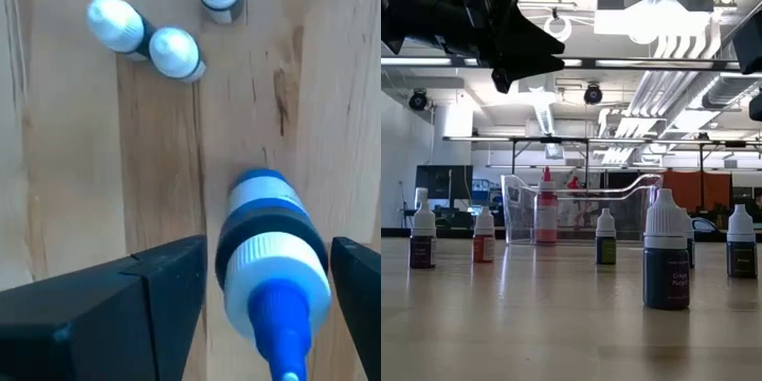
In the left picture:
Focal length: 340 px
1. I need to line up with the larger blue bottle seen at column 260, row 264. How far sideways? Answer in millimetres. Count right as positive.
-6
